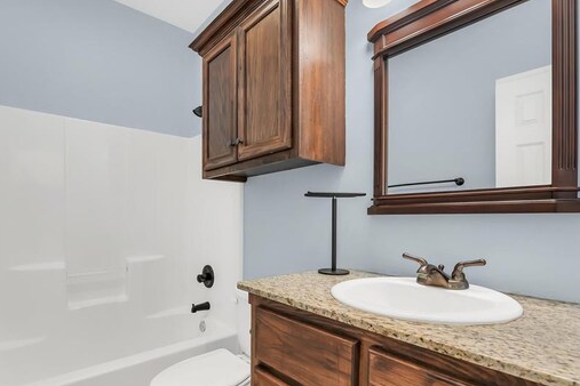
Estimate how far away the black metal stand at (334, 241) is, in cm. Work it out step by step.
Endpoints: (335, 192), (335, 275)
Real span: about 35.0 cm
Span in the image = 275 - 192 = 83 px
Focal length: about 300 px
Depth = focal length * real span / span in the image = 300 * 35.0 / 83 = 126.5 cm
